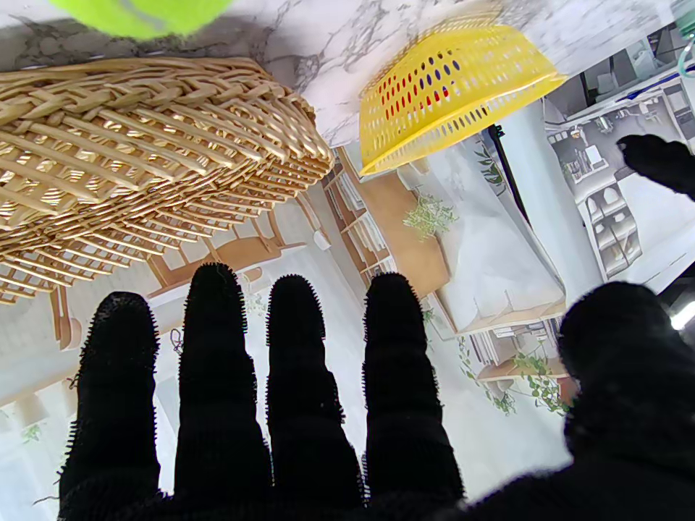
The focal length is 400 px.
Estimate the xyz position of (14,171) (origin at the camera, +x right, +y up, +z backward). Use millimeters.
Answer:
(-122, 33, -133)

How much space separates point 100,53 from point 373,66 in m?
0.219

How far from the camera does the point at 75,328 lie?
56.0 cm

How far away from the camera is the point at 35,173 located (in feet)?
0.442

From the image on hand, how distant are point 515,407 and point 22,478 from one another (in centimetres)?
111.5

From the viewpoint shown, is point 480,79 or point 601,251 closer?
point 480,79

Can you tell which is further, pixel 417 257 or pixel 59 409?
pixel 417 257

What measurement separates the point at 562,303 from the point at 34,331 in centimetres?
133.9

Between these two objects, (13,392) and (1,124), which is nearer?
(1,124)

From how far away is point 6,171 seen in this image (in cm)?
13.3

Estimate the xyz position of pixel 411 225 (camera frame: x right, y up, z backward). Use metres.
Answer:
(0.170, 0.095, -1.099)

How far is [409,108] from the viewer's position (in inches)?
12.57

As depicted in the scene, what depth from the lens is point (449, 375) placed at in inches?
41.21

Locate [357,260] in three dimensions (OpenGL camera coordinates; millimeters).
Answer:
(21, 0, -1000)

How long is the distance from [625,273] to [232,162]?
258.9 cm

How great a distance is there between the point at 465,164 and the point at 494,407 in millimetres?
683

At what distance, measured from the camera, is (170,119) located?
16.6 centimetres

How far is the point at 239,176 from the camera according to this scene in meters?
0.342

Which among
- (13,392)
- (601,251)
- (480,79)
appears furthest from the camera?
(601,251)

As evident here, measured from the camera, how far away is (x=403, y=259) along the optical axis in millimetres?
1060

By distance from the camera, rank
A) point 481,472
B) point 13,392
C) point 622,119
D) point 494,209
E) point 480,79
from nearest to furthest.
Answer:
point 480,79 < point 13,392 < point 481,472 < point 494,209 < point 622,119

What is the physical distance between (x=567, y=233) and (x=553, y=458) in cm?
119.9

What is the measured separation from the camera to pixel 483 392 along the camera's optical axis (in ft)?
3.578
